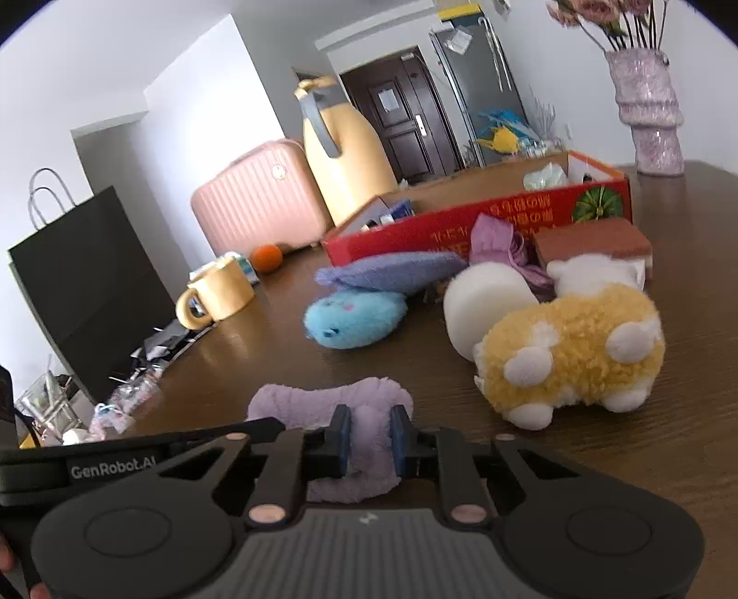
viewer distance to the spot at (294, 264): 63.8 cm
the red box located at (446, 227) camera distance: 31.5 cm
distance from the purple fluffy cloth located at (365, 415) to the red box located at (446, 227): 23.9 cm
